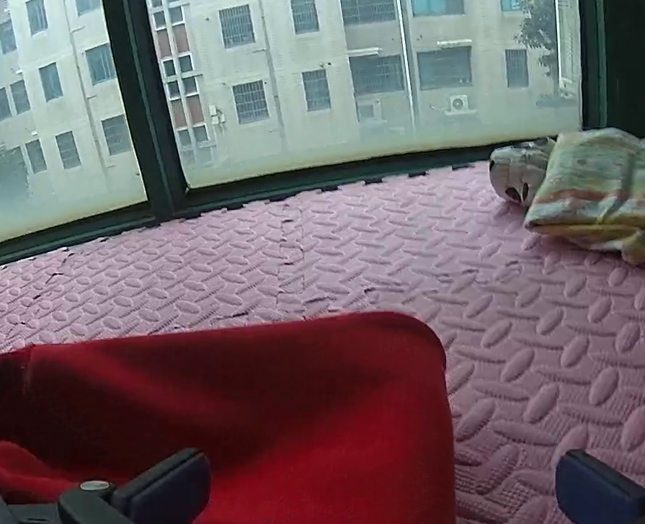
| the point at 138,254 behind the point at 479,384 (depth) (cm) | 30.6 |
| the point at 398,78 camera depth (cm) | 67.3 |
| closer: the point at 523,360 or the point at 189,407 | point at 189,407 |
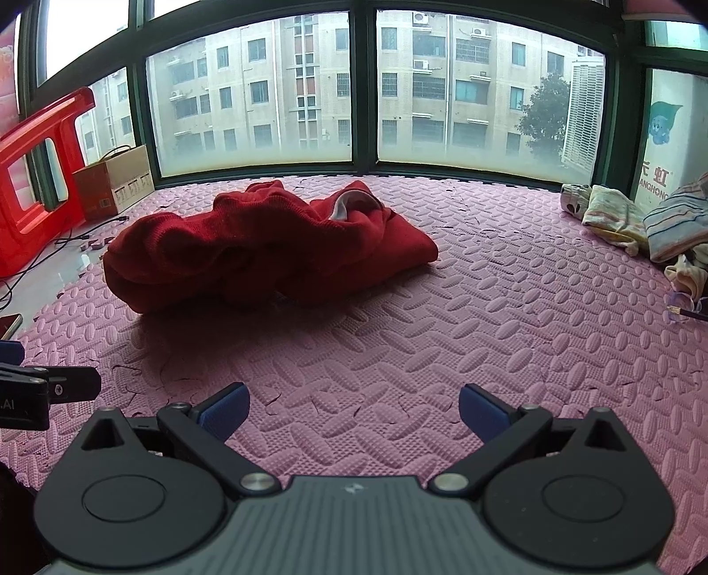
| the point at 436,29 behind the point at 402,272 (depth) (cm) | 16.9 |
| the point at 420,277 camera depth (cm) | 32.7 |
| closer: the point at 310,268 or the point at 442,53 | point at 310,268 |
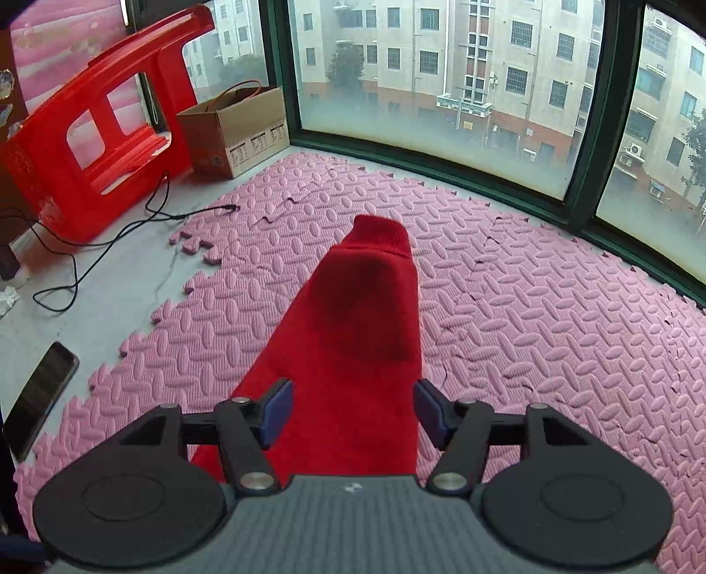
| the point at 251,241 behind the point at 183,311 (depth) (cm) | 7.7 |
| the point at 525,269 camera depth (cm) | 35.8 |
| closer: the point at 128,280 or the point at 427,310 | point at 427,310 |
